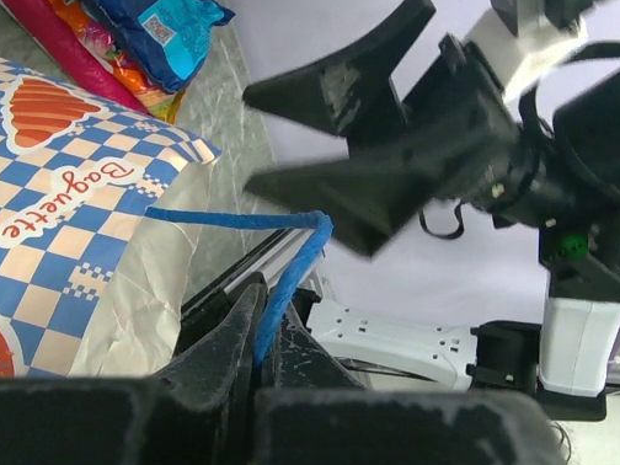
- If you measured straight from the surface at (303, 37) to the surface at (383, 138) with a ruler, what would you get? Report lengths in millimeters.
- Around 517mm, point to point.
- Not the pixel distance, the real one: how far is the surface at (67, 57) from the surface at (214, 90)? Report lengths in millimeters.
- Best guess: 251mm.
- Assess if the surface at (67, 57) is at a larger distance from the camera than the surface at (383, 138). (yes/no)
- Yes
